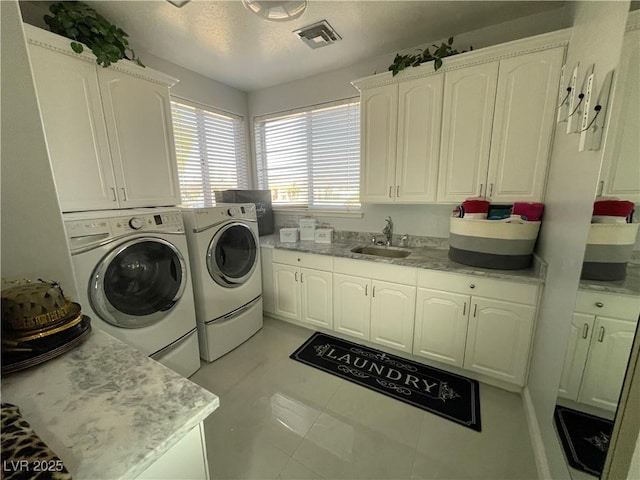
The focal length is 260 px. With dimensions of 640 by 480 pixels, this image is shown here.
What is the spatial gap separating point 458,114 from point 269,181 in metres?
2.18

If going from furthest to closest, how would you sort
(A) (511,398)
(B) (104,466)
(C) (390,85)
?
(C) (390,85) → (A) (511,398) → (B) (104,466)

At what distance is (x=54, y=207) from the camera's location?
3.20ft

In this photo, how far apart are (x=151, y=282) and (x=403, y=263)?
180 cm

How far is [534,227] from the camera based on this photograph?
1.67 metres

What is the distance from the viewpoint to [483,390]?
1823mm

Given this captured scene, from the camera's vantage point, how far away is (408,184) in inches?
84.4

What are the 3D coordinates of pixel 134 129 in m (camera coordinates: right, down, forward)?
(-1.33, -0.79, 1.84)

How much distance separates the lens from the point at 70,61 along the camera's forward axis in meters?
1.52

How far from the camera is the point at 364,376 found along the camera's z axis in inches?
77.4

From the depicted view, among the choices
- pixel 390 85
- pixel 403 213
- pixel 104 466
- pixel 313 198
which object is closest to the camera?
pixel 104 466

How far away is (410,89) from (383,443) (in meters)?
2.43

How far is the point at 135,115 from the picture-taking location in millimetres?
1840

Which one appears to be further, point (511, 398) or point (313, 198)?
point (313, 198)

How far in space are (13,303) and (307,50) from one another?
2.47 meters

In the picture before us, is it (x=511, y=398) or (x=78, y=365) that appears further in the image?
(x=511, y=398)

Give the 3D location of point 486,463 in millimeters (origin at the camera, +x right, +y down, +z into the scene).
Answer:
(876, 1175, 1349)

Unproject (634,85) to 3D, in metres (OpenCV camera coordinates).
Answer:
(0.98, -0.48, 0.80)

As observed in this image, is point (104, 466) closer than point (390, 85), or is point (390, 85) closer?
point (104, 466)

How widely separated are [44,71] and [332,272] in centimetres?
223

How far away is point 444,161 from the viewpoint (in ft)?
6.46

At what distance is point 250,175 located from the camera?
11.1 ft

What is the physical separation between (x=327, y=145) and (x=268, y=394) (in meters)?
2.40
